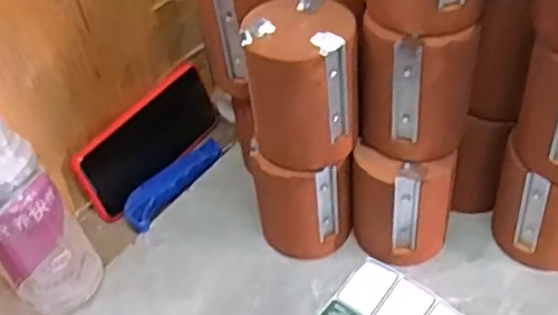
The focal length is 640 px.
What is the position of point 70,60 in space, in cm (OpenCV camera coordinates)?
(-17.1, -7.9, 53.5)

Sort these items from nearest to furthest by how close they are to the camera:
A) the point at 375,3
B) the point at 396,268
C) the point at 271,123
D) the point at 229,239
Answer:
the point at 375,3 → the point at 271,123 → the point at 396,268 → the point at 229,239

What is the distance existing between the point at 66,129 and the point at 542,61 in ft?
1.253

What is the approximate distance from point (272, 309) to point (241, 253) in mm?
64

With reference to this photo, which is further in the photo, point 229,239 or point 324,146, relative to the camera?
point 229,239

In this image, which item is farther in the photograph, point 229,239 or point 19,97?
point 229,239

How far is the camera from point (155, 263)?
557mm

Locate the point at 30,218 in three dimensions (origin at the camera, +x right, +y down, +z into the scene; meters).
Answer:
(-0.179, 0.044, 0.475)

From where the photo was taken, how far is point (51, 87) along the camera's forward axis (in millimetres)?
530

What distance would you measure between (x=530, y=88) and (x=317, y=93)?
0.477 feet

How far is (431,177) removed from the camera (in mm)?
472

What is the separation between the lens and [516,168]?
47.2 cm

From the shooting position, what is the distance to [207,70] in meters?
0.670

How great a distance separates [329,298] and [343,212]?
0.070 m

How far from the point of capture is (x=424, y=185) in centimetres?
47.3

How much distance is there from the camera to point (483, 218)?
0.559m

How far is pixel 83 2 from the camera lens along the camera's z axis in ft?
1.716

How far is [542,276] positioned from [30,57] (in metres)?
0.439

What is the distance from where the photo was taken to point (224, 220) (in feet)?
1.921

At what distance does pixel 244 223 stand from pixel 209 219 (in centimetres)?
3.4

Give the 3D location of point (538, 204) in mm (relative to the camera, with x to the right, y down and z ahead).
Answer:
(193, 35, 474)

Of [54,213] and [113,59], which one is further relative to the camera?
[113,59]

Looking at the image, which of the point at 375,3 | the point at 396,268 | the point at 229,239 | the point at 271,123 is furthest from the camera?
the point at 229,239
